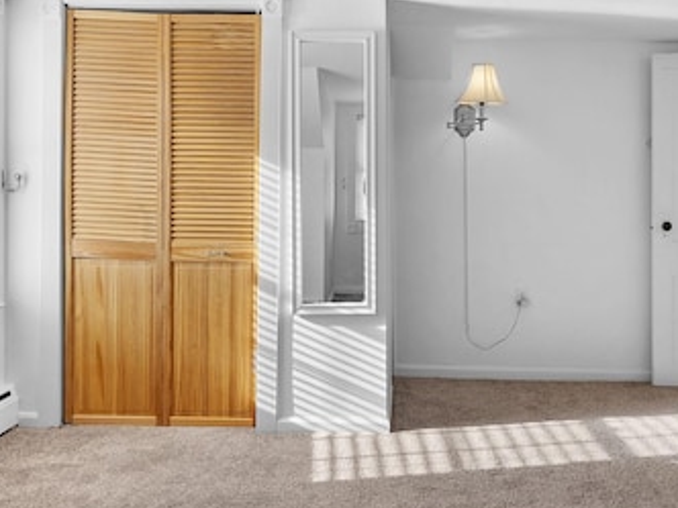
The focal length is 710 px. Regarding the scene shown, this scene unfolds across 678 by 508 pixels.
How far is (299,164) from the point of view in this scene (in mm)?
3725

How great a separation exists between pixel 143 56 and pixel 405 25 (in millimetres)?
1475

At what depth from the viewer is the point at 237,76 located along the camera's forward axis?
12.4 ft

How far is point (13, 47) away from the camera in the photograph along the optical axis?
3879 millimetres

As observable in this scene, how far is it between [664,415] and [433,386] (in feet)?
4.60

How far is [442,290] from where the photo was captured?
483 cm

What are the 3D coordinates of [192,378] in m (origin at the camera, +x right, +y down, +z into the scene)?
(-0.76, 0.65, 3.95)

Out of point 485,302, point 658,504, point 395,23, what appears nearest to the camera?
point 658,504

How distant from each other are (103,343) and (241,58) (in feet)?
5.54

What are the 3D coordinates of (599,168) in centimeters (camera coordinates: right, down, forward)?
(174, -57, 459)

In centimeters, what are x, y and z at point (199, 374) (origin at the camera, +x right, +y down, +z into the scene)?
(-73, 62, 395)

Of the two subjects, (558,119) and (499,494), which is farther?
(558,119)

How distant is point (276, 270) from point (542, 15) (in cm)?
203

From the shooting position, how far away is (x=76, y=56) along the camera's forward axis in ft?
12.7

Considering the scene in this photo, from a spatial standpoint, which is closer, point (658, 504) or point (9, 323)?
point (658, 504)

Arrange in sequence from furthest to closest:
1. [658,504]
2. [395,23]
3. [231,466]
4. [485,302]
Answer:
[485,302]
[395,23]
[231,466]
[658,504]

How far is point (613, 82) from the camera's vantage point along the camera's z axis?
451 cm

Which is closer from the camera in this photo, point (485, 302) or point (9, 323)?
point (9, 323)

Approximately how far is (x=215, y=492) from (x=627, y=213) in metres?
3.10

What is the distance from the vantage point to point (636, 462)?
10.9ft

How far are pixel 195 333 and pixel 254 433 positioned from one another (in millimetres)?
607

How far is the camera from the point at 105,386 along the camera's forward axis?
13.2 feet

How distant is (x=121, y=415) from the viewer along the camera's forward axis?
4009 mm
